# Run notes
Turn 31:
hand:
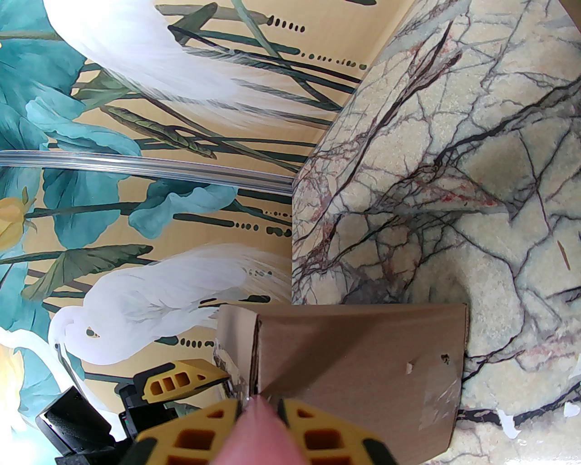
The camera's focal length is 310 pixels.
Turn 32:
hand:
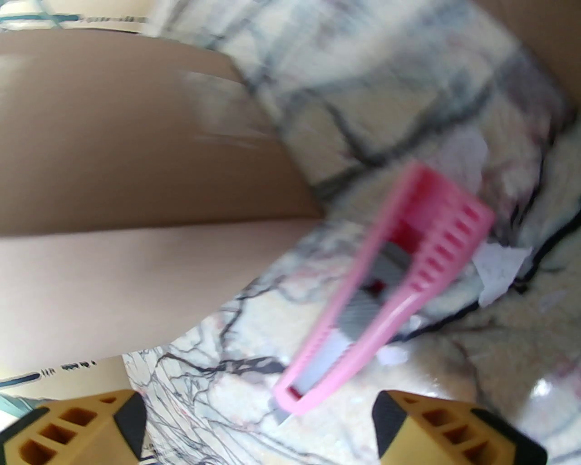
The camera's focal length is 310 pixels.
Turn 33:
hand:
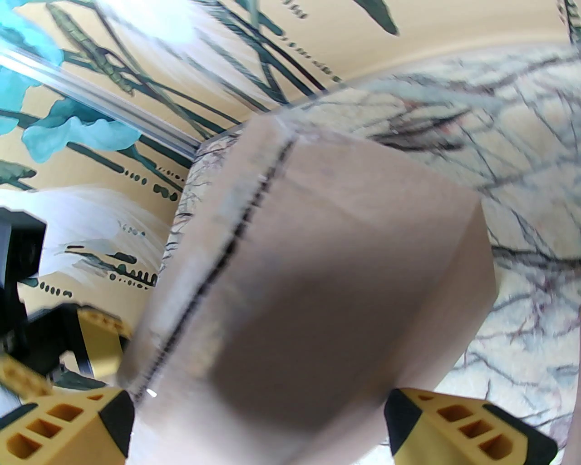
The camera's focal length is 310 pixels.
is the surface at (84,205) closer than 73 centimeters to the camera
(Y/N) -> Y
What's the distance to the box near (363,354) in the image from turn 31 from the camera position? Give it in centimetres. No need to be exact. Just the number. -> 15
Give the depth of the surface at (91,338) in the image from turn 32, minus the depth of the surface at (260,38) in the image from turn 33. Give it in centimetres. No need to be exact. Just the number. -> -20
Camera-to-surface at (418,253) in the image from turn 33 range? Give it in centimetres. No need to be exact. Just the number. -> 7
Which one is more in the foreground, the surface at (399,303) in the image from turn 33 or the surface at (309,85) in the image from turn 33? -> surface at (399,303) in the image from turn 33
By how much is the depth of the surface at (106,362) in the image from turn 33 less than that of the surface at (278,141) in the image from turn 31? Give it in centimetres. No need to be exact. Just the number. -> 42
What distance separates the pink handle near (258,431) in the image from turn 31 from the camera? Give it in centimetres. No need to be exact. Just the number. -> 7
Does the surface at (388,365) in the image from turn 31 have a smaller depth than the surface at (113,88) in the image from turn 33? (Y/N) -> Y
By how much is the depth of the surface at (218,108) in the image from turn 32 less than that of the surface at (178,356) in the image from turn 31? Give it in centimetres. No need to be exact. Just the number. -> 47
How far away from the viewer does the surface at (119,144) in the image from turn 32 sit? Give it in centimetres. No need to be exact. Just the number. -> 9
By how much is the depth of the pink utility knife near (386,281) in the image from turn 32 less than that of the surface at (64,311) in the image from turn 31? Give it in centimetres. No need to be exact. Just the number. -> 48
